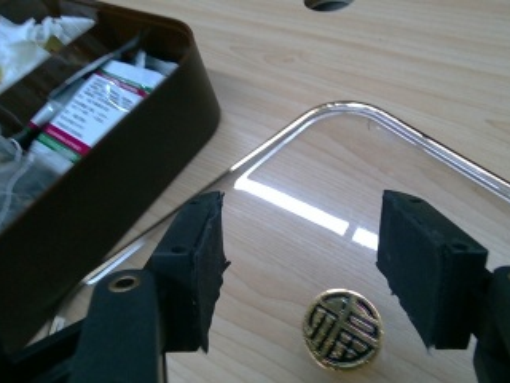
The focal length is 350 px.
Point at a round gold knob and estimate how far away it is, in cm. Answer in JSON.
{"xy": [341, 327], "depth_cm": 14.1}
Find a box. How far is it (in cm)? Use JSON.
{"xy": [134, 168], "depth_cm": 20.5}
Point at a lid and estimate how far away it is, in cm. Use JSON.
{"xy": [413, 184], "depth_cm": 20.7}
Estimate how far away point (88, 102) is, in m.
0.22
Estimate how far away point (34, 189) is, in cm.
18.4
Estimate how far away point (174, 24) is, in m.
0.24
